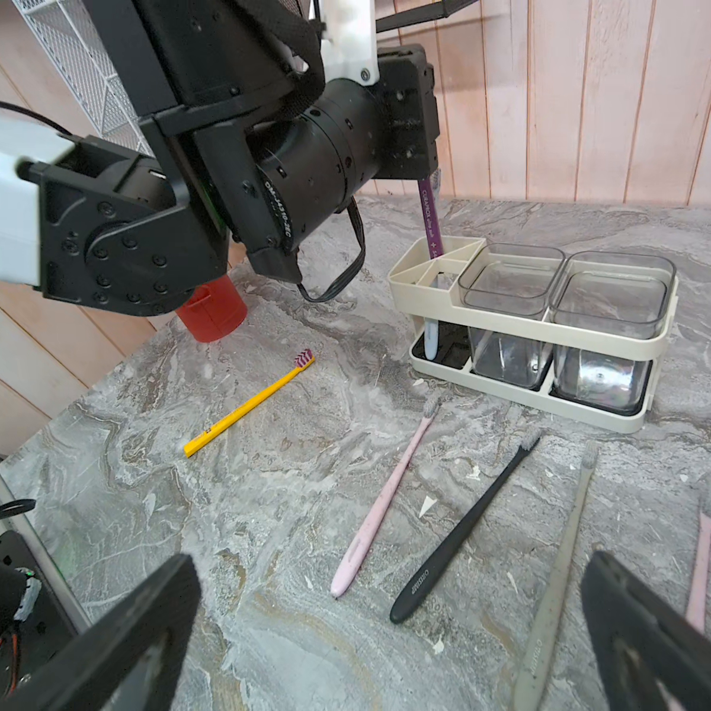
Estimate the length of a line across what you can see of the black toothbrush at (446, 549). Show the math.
Physical size ≈ 18.4 cm
Endpoints: (392, 622), (538, 428)
Apparent size = sqrt((538 - 392)^2 + (622 - 428)^2) = 243 px
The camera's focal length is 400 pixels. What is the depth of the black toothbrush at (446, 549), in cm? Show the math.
Distance from the camera = focal length * physical size / apparent size = 400 * 18.4 / 243 = 30.3 cm
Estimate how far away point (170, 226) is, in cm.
18.6
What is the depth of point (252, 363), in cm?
55.3
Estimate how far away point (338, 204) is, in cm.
22.4
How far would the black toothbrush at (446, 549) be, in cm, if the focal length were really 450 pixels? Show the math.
Distance from the camera = focal length * physical size / apparent size = 450 * 18.4 / 243 = 34.1 cm
